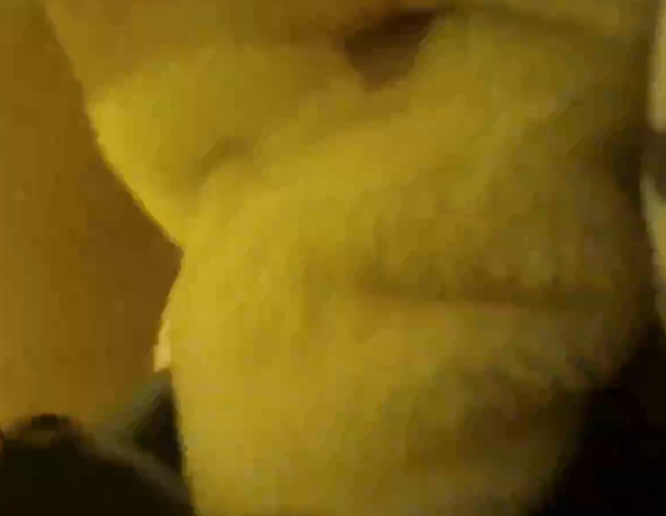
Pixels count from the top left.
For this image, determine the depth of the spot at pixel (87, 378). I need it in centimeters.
about 40 centimeters

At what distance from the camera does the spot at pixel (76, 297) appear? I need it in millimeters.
about 379 millimeters

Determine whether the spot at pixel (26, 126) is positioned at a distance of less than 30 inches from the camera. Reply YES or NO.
YES

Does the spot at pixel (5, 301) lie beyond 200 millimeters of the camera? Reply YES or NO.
YES

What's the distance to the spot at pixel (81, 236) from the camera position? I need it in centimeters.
about 36 centimeters

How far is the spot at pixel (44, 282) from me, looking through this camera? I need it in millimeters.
about 378 millimeters

